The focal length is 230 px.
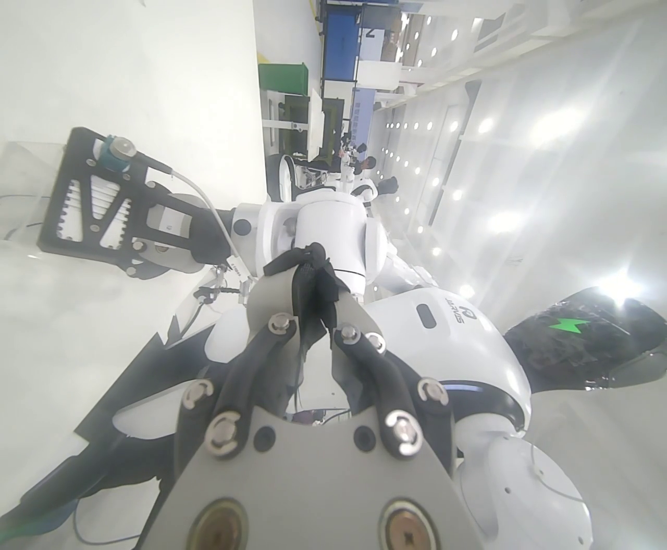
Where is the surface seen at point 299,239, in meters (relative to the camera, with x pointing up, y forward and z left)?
(0.033, 0.230, 0.021)

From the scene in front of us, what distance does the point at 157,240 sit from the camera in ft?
0.669

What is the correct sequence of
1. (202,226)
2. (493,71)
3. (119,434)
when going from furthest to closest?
1. (493,71)
2. (119,434)
3. (202,226)

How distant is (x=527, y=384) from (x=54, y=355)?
0.707 m

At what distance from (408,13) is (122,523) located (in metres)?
7.311

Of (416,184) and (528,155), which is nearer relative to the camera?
(528,155)

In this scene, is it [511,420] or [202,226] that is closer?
[202,226]

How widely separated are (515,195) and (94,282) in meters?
5.888

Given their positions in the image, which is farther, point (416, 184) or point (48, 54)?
point (416, 184)

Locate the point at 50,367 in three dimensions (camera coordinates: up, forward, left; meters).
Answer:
(-0.096, 0.238, 0.276)

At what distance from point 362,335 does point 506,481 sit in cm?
37.5

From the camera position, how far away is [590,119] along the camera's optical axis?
3.453m

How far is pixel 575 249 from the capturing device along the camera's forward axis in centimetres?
371.0

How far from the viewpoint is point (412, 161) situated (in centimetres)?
649.4

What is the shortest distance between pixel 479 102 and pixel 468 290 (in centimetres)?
398.1

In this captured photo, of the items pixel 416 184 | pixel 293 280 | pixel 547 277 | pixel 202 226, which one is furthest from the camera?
pixel 416 184

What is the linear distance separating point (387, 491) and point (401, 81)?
7569 mm

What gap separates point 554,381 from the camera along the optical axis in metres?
0.459

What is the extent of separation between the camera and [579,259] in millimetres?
3675

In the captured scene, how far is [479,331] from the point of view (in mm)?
435

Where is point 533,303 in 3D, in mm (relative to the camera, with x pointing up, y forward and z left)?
(-554, 4260, -3898)

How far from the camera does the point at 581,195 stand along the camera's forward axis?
3.608 meters

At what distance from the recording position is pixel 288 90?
230.0 centimetres
